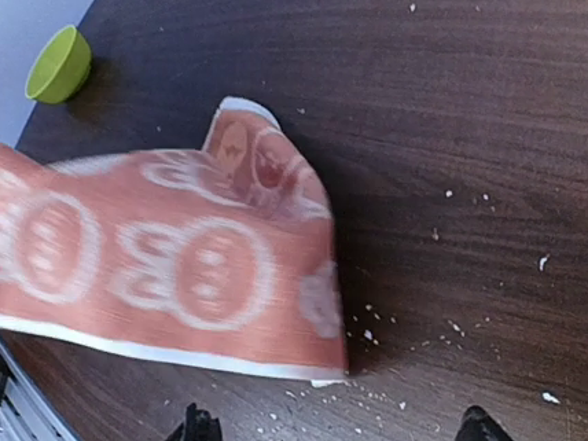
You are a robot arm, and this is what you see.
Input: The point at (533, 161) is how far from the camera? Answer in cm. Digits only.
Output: 23.0
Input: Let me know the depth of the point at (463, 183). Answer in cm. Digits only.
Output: 25.0
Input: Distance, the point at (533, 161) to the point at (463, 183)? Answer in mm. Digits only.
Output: 42
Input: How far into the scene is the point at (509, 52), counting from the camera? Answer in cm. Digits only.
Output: 25.7
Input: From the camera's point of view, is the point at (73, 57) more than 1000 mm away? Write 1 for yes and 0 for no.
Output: 0
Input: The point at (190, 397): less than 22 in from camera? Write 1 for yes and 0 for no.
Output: 1
